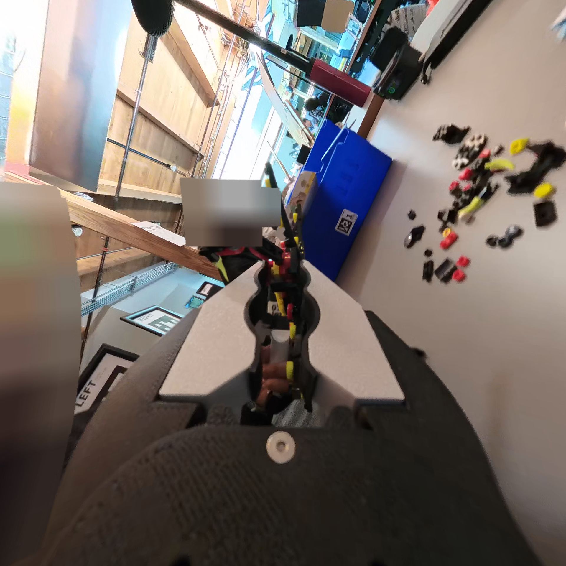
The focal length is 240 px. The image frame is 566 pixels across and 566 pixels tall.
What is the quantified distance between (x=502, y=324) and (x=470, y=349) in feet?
0.08

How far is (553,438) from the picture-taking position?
0.10 m

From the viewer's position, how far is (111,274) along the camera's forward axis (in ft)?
14.80

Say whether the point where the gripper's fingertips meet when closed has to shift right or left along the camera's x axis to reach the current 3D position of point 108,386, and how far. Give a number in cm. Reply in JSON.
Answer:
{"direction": "left", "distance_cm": 55.0}

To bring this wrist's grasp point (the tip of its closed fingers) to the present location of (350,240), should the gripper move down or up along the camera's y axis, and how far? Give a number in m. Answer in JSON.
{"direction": "up", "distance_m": 0.065}

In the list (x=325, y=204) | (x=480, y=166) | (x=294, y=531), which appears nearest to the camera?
(x=294, y=531)

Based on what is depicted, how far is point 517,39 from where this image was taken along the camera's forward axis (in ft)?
0.76

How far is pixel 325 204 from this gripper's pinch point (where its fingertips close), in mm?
306

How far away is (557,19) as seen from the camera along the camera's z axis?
17.6 centimetres

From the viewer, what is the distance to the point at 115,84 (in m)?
1.82

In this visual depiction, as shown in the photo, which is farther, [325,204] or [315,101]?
[315,101]

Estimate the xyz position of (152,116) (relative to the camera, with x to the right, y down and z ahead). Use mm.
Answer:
(-2028, -2586, 3684)

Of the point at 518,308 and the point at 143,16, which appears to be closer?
the point at 518,308

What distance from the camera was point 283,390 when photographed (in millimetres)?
274

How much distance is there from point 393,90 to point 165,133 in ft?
17.42

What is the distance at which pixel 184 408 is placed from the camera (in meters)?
0.06

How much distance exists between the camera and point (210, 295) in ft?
5.08

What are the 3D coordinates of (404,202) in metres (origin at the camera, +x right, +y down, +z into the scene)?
(0.165, -0.110, 0.323)

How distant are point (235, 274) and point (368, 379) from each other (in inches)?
4.09

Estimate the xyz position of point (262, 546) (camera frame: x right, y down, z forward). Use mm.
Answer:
(-3, 42, 38)

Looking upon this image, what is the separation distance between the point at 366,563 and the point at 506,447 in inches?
5.31

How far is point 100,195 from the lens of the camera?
11.571 feet

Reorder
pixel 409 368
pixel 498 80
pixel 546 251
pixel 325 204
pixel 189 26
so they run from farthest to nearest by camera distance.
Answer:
1. pixel 189 26
2. pixel 325 204
3. pixel 498 80
4. pixel 546 251
5. pixel 409 368

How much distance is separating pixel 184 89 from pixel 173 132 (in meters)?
0.94

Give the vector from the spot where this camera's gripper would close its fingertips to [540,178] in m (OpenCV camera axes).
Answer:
(0.168, -0.054, 0.003)

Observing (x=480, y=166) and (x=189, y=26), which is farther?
(x=189, y=26)

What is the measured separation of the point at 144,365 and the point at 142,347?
4390mm
